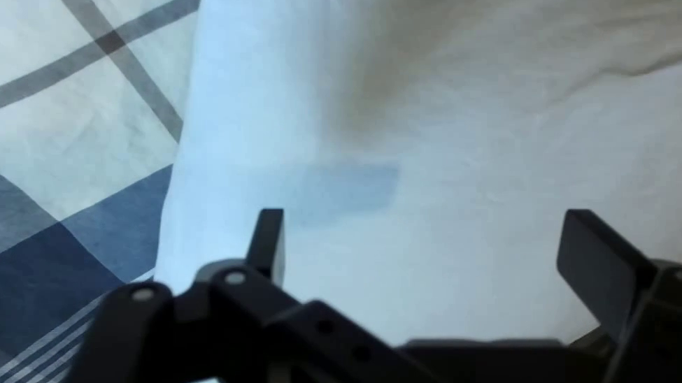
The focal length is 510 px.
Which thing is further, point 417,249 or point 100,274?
point 100,274

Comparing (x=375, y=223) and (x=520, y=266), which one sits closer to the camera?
(x=375, y=223)

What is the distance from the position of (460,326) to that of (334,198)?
0.406ft

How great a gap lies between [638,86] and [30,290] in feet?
1.06

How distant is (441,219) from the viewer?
0.23 meters

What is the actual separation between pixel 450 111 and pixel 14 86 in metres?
0.17

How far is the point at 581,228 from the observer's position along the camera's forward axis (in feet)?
0.49

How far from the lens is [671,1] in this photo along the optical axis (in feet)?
0.76

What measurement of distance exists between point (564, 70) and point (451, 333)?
148mm

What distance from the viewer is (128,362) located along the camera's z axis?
0.09m

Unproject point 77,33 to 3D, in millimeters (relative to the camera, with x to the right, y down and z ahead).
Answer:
(-104, -62, 197)

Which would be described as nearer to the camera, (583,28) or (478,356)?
(478,356)

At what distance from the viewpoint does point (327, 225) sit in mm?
211

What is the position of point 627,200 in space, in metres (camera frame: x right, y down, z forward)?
(0.152, 0.005, 0.280)

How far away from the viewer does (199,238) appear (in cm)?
21.7

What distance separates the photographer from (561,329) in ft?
1.14

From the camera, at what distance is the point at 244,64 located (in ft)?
0.58

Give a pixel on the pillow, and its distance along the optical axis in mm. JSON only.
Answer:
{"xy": [431, 114], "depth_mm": 197}
